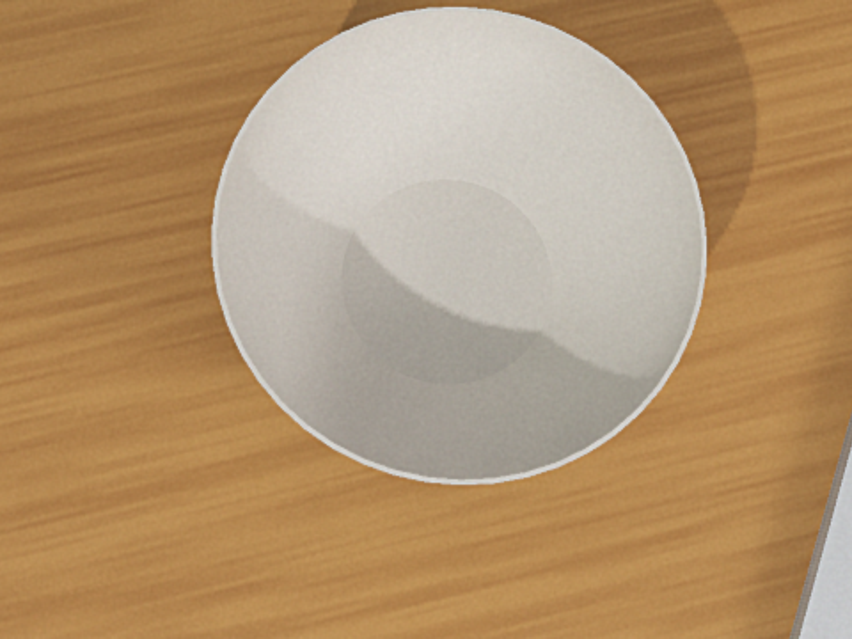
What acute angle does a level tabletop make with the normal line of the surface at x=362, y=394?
46°
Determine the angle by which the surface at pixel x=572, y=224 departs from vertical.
48°
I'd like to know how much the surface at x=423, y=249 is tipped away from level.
0°
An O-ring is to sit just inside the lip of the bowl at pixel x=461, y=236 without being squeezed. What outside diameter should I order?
0.11 m
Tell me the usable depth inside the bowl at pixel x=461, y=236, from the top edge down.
0.04 m
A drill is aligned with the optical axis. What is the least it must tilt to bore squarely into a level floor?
13°
